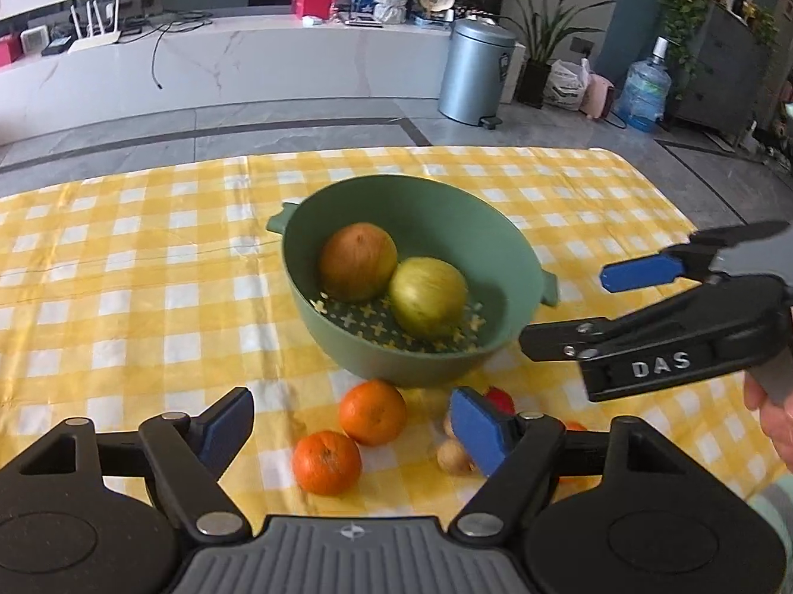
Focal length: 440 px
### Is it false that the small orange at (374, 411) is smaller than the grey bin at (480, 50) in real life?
no

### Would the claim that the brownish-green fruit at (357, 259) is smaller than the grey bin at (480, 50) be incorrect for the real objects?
no

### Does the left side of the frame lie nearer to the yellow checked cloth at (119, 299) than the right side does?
yes

